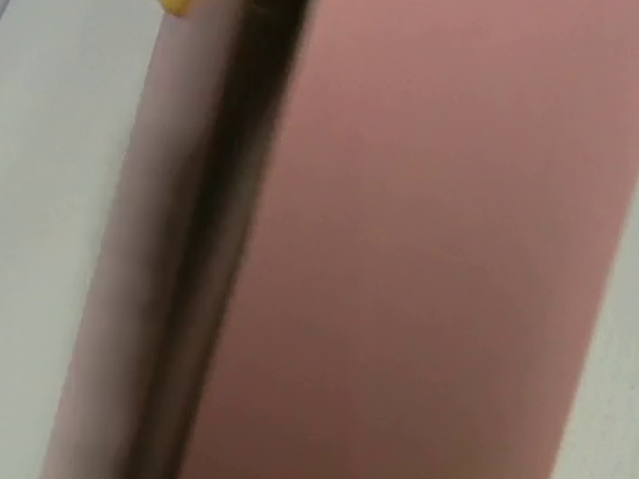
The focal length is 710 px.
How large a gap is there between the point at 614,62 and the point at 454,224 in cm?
2.0

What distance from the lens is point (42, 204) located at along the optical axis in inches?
16.66

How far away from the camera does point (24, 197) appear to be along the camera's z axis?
434mm

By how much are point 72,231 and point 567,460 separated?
286mm

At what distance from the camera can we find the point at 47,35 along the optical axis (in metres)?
0.505

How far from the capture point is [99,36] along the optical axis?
0.474 metres

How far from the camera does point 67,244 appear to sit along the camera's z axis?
397 mm

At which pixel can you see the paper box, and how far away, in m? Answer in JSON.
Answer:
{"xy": [405, 312], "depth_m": 0.062}

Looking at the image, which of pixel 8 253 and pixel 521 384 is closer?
pixel 521 384

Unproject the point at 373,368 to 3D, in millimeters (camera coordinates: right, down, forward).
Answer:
(4, 11, 61)

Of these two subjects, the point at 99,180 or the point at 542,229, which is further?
the point at 99,180

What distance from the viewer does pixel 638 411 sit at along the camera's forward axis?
243mm

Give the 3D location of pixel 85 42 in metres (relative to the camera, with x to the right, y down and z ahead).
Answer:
(-0.161, -0.136, 0.479)

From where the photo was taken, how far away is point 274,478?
0.058m

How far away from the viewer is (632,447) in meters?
0.238

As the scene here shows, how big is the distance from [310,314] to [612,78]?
0.111ft

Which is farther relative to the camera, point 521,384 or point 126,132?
point 126,132
